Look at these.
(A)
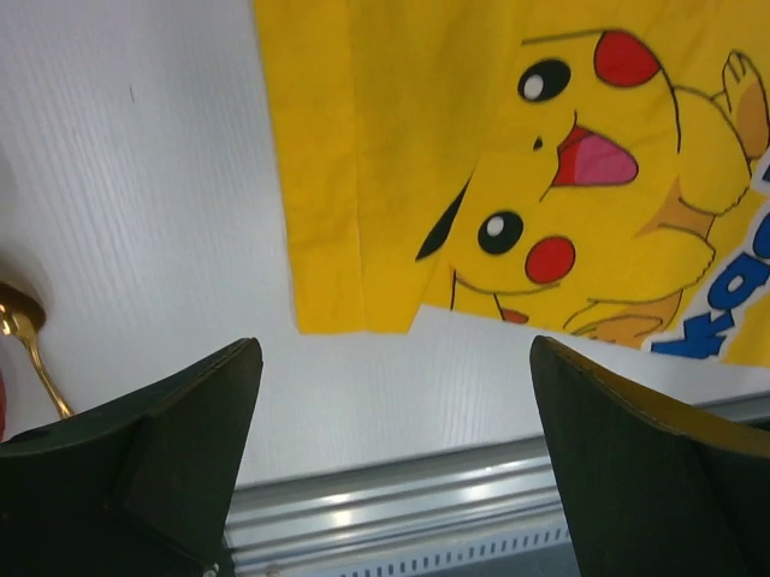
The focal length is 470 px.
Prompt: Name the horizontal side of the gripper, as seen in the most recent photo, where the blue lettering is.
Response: right

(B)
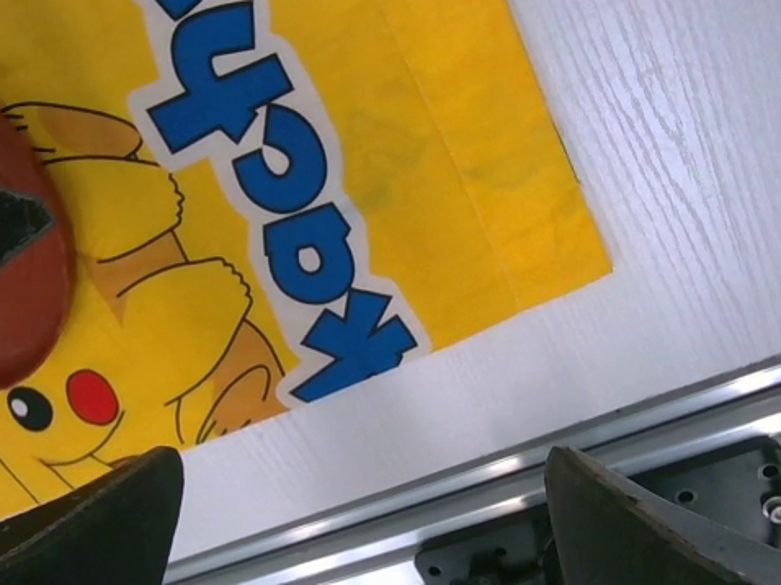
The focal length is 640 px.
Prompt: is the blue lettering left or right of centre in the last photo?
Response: left

